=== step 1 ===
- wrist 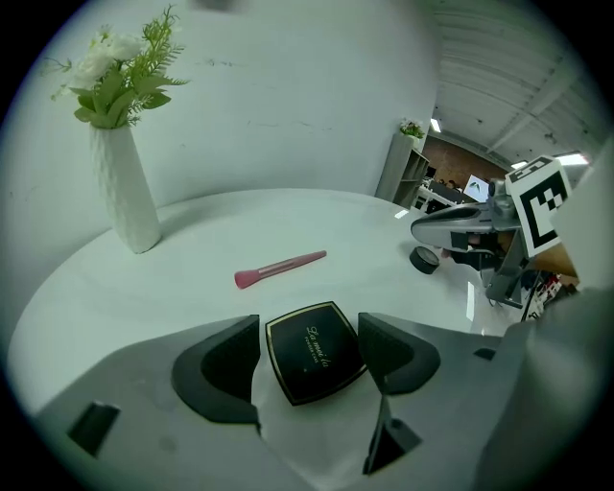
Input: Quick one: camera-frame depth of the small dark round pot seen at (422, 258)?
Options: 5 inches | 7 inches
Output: 7 inches
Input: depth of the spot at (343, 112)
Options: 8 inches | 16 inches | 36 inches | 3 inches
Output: 16 inches
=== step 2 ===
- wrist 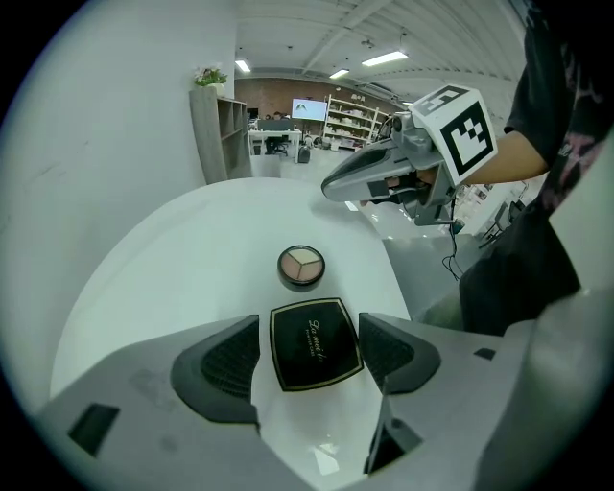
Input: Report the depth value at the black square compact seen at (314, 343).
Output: 4 inches
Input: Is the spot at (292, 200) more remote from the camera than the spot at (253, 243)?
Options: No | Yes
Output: Yes
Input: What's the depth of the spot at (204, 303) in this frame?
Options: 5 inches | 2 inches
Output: 5 inches
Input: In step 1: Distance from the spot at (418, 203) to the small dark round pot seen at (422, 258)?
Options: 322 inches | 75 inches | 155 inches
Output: 155 inches
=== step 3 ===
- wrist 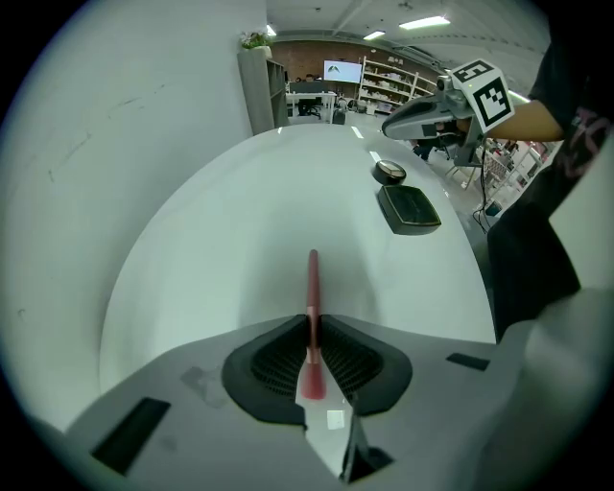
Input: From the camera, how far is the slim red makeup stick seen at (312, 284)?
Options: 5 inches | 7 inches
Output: 5 inches
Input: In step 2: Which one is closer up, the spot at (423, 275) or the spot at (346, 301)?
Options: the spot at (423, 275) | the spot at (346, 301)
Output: the spot at (346, 301)
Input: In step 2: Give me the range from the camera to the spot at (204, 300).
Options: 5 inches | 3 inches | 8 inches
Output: 5 inches
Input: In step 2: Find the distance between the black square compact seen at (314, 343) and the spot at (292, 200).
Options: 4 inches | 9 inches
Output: 9 inches
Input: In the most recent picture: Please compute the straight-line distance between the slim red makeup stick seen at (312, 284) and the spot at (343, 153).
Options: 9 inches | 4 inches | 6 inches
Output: 9 inches
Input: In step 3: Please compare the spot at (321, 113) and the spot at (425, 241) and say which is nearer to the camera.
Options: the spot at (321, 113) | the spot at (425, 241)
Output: the spot at (425, 241)
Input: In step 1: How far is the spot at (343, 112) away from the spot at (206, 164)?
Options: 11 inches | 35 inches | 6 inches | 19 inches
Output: 19 inches
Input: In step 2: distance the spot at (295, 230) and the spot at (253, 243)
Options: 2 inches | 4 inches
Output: 2 inches
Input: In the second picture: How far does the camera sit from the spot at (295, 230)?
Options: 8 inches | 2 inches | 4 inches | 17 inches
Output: 8 inches
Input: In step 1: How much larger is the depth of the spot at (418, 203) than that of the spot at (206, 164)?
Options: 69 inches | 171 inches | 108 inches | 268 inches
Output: 108 inches
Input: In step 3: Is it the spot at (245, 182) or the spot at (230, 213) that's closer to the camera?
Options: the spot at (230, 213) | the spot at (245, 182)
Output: the spot at (230, 213)
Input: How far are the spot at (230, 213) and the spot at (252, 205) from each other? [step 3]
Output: 1 inch
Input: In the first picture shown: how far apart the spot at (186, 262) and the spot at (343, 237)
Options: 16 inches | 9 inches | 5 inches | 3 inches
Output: 9 inches
